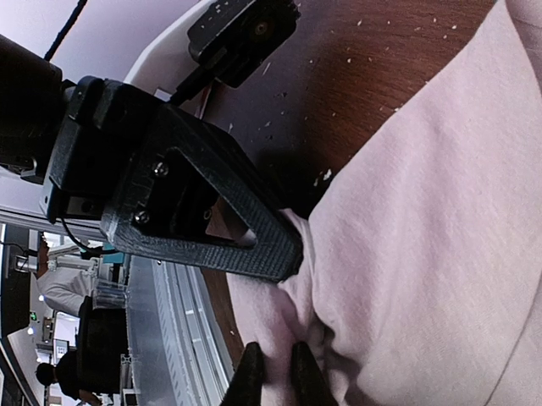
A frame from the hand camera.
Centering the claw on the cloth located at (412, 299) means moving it 0.032 metres to the right and 0.040 metres up.
